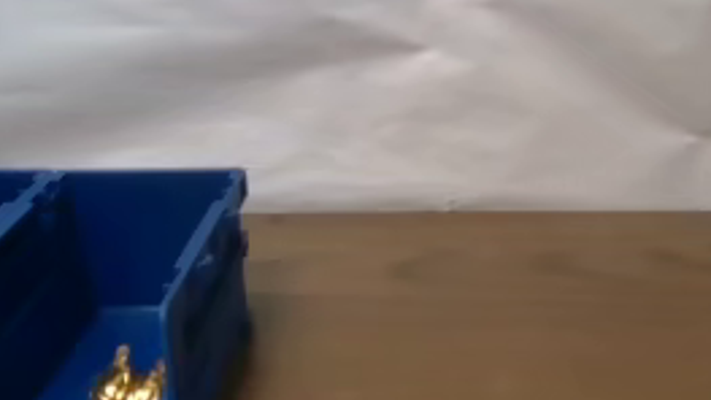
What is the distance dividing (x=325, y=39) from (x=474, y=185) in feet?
0.45

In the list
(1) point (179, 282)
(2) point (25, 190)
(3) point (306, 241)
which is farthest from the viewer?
(3) point (306, 241)

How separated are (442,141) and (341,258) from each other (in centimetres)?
10.8

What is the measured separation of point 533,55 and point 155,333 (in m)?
0.29

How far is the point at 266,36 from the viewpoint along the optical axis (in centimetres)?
58.3

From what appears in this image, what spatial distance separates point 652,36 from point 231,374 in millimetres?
341

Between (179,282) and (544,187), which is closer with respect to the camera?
(179,282)

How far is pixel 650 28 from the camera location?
1.853 ft

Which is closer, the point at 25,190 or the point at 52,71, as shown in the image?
the point at 25,190

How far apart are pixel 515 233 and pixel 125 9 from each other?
276mm

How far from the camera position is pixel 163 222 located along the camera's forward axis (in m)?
0.49

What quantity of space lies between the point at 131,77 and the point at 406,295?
0.747 feet

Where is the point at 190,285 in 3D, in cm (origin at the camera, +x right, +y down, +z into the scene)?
(-6.6, 3.6, 37.7)

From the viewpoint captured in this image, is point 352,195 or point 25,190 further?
point 352,195

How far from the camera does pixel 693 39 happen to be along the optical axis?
22.25 inches

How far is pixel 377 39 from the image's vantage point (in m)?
0.58

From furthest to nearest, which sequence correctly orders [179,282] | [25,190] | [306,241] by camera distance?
[306,241], [25,190], [179,282]

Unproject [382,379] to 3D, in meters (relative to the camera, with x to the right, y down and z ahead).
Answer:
(0.014, 0.089, 0.434)

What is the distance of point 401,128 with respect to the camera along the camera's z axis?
1.970ft

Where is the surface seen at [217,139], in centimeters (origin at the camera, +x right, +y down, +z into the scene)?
(-8.7, -3.8, 61.2)

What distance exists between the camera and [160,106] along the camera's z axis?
23.84 inches

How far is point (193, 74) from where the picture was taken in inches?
23.45

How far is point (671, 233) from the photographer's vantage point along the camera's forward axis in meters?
0.58
